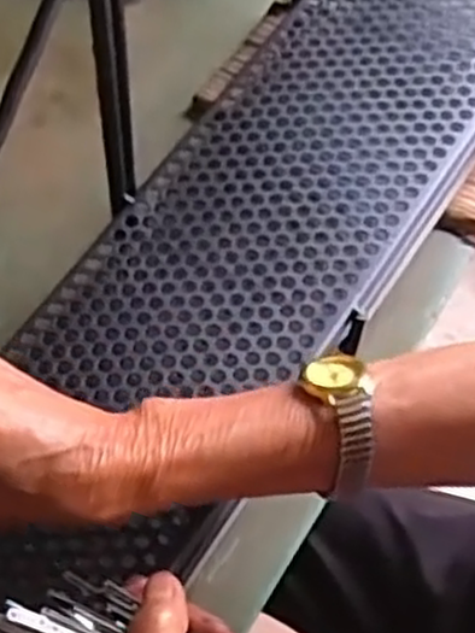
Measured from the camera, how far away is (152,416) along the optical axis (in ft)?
1.283

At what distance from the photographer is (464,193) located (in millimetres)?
644

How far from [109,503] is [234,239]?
0.200 metres

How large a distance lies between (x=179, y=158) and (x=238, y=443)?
23.2cm

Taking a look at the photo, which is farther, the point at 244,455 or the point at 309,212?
the point at 309,212

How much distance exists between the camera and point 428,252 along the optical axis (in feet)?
2.002

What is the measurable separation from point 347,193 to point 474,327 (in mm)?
875

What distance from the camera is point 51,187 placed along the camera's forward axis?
0.642m

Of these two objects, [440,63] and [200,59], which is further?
[200,59]

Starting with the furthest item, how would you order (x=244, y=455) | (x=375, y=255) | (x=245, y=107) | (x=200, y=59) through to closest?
(x=200, y=59), (x=245, y=107), (x=375, y=255), (x=244, y=455)

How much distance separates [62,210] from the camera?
640 mm

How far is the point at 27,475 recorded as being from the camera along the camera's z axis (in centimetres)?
35.2

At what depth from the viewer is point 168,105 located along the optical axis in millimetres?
685

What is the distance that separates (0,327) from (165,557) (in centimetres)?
22.2

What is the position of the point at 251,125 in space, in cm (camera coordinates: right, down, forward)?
(0.6, -11.0, 57.7)

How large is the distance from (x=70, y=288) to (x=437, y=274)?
238mm

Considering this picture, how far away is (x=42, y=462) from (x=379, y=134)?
31.2 centimetres

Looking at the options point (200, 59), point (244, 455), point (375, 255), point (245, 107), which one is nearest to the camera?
point (244, 455)

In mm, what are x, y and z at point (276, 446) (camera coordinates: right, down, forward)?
(16, 55, 380)

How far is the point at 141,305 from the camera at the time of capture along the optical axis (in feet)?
1.613

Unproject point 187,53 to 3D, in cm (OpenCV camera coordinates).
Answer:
(-4.2, -19.8, 74.9)

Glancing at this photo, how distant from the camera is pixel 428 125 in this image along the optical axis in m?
0.580
